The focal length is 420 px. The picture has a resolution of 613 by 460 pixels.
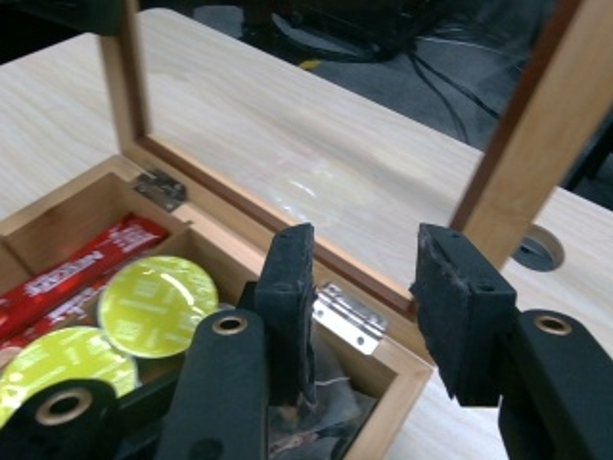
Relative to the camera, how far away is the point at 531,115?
0.132 m

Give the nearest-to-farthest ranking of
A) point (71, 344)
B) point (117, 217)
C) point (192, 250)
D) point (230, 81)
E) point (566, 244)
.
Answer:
1. point (71, 344)
2. point (192, 250)
3. point (117, 217)
4. point (566, 244)
5. point (230, 81)

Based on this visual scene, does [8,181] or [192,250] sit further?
[8,181]

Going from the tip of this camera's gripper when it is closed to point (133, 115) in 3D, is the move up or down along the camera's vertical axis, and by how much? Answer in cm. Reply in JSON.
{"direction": "up", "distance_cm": 7.3}

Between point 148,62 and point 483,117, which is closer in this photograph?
point 148,62

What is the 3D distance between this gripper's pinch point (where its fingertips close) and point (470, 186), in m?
0.071

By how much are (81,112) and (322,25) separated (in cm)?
149.8

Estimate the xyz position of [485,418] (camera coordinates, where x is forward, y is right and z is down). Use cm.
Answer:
(24.4, 10.8, 11.4)

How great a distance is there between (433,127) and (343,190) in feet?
3.957

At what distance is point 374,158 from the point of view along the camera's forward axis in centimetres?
38.9

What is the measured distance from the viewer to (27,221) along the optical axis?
0.770 ft

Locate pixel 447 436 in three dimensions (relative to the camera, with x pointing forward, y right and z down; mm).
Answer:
(238, 82, 120)

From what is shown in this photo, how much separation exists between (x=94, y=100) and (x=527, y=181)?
0.424 metres

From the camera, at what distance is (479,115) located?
149.4cm

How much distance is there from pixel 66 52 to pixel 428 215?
1.452ft

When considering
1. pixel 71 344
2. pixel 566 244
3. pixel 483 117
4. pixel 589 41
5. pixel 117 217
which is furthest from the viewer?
pixel 483 117

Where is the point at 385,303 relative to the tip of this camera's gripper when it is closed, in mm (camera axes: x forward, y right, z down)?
(82, 23, 28)

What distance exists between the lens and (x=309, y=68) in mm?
1634

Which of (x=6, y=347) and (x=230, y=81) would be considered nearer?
(x=6, y=347)

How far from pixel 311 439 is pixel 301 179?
230 millimetres

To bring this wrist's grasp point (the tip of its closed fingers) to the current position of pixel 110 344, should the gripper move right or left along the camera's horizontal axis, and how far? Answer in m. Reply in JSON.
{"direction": "left", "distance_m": 0.105}

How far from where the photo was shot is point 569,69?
122 mm

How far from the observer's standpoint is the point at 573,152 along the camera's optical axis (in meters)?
0.129

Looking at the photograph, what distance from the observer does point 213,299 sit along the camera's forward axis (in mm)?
213

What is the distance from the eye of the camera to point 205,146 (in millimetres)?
390

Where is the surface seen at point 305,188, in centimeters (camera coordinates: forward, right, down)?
(36.0, 0.0, -3.6)

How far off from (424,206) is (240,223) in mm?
185
